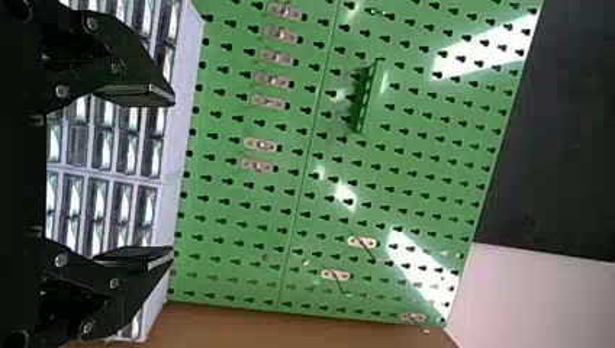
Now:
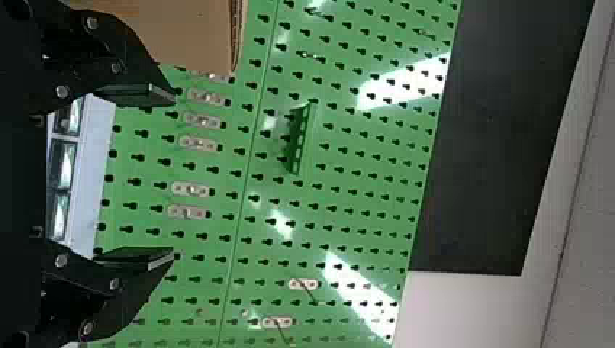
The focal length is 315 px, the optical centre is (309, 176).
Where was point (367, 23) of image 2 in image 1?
out of view
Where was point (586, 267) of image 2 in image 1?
out of view
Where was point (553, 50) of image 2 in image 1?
out of view
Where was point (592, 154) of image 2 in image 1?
out of view
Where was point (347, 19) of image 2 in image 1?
out of view
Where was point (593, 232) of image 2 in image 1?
out of view
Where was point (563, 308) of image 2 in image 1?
out of view
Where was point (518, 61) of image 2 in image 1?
out of view
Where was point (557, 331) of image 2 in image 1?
out of view
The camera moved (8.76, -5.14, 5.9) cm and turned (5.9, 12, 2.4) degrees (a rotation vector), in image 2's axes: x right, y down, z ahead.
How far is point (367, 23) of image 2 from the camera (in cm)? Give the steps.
Same point in image 1: out of view, so can't triangulate
Estimated depth ≈ 76.2 cm
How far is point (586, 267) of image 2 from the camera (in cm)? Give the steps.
Same point in image 1: out of view, so can't triangulate
Estimated depth ≈ 130.3 cm
